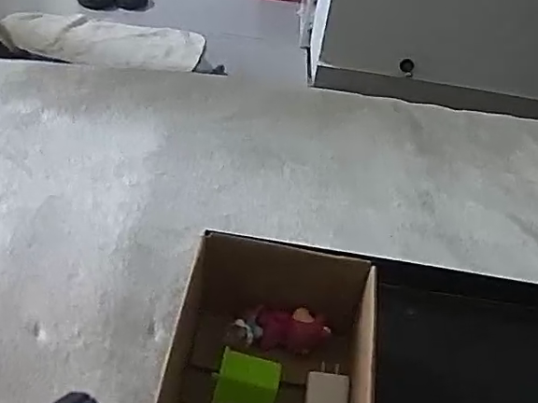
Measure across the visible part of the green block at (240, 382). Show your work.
Actual size: about 5.1 cm
Edge pixels: (217, 377), (278, 391)
Size in pixels = sqrt((278 - 217)^2 + (391 - 377)^2) = 63 px
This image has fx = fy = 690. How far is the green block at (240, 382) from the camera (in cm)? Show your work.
Depth = focal length * actual size / size in pixels = 690 * 5.1 / 63 = 55.9 cm
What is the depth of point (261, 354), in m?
0.63
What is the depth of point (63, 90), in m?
0.96
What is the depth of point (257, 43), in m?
2.31
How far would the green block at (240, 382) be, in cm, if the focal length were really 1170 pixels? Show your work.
Depth = focal length * actual size / size in pixels = 1170 * 5.1 / 63 = 94.7 cm
